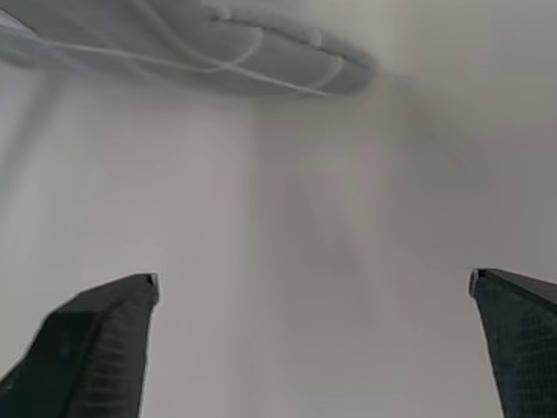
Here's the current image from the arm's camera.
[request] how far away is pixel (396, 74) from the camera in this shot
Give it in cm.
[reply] 18.8
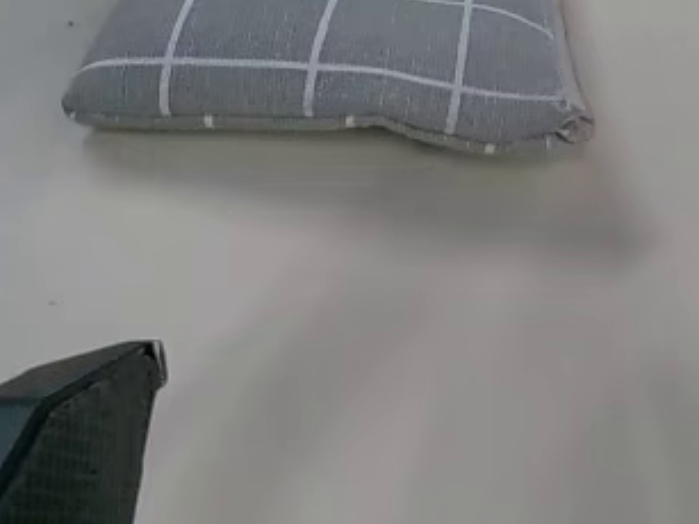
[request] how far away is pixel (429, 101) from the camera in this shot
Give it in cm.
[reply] 20.9
